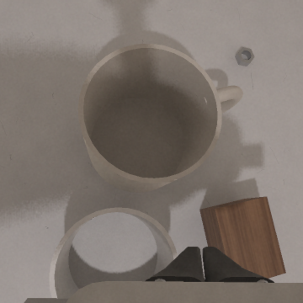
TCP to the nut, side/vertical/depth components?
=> Right by 0.056 meters; up by 0.122 meters; forward by 0.202 meters.
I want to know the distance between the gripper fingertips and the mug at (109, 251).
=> 0.143 meters.
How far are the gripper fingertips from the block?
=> 0.111 meters.
